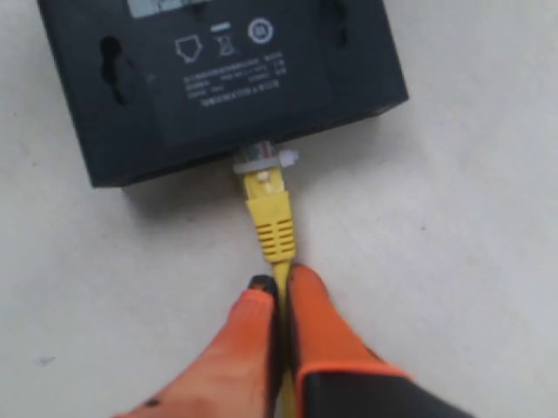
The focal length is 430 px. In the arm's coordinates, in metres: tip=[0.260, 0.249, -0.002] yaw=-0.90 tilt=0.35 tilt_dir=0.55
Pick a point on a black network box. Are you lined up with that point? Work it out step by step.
Black network box: at (175, 83)
Where the gripper would land: (281, 304)
Gap right in the image ≈ -0.027 m
Gap up in the image ≈ 0.059 m
Image right, in the arm's axes = (cos(yaw), sin(yaw)) = (cos(-0.90), sin(-0.90)) = (0.622, -0.783)
Image up, in the arm's axes = (-sin(yaw), cos(yaw)) = (0.783, 0.622)
Move = gap right × image right + gap up × image up = -0.027 × (0.622, -0.783) + 0.059 × (0.783, 0.622) = (0.029, 0.058) m
Target = tip + move = (0.260, 0.249) + (0.029, 0.058) = (0.289, 0.307) m
Distance to move = √(0.029² + 0.058²) = 0.065 m
Lined up (within 0.02 m)? 0.065 ≥ 0.02, so no
